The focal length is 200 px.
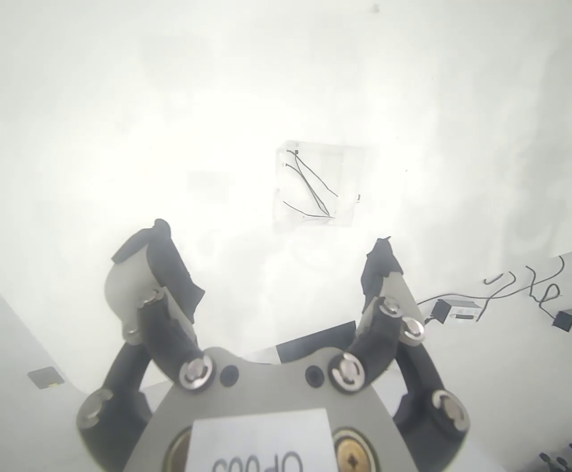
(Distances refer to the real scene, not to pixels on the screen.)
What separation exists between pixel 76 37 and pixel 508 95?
52.9 centimetres

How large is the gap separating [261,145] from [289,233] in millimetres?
121

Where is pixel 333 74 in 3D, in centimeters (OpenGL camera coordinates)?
(6.9, 19.1, -23.8)

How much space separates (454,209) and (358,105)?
22.8 centimetres

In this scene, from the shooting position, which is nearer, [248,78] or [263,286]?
[248,78]

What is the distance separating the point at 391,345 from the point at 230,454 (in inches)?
2.33

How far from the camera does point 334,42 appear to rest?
0.751 feet

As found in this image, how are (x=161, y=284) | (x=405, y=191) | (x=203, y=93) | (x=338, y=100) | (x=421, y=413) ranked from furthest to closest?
(x=405, y=191)
(x=338, y=100)
(x=203, y=93)
(x=161, y=284)
(x=421, y=413)

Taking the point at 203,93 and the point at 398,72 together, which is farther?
the point at 398,72

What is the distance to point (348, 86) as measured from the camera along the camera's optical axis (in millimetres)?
244

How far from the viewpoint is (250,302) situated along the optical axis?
12.09 inches

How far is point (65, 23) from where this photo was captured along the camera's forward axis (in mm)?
193

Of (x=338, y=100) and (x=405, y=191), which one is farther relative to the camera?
(x=405, y=191)

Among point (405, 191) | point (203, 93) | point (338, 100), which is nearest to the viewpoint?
point (203, 93)

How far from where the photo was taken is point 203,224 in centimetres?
26.3

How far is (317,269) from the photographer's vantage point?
30.9cm

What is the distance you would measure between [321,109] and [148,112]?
0.200 m

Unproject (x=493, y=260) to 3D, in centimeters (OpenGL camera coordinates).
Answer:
(39.2, -4.6, -35.7)

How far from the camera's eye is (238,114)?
234 millimetres

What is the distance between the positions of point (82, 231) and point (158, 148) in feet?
0.456

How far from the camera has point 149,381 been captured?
1.059 ft

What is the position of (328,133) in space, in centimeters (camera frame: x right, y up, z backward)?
(6.8, 12.9, -25.5)

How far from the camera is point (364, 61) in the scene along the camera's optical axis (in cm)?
23.9
